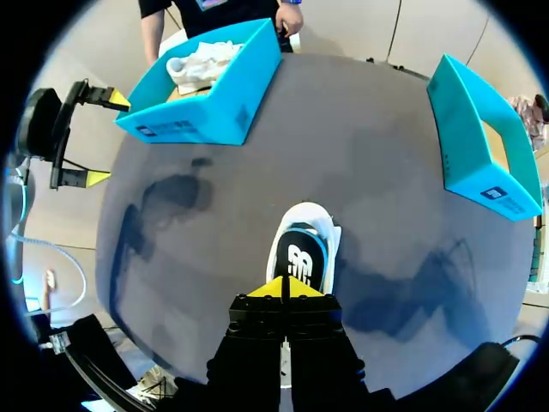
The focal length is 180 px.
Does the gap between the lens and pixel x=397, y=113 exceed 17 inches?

No.

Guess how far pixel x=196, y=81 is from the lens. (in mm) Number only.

340

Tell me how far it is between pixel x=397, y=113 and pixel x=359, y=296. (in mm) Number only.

367

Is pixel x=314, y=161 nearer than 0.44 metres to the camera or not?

Yes.

